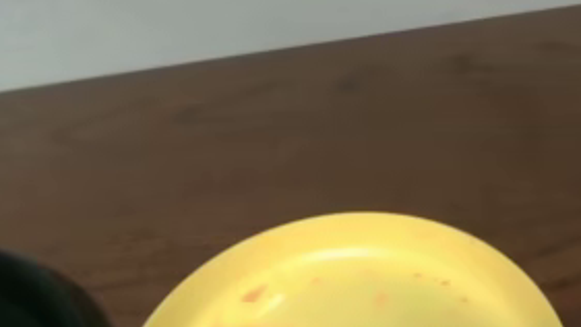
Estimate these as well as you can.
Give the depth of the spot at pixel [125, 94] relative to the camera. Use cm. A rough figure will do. About 59 cm.
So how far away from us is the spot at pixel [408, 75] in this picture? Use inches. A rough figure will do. About 21 in.
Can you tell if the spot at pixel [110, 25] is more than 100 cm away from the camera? No.
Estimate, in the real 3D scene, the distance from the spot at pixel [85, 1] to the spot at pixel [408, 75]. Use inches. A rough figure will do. About 11 in.
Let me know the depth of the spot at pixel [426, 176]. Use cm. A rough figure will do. About 42 cm.
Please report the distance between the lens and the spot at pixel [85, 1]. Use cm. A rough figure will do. About 59 cm.
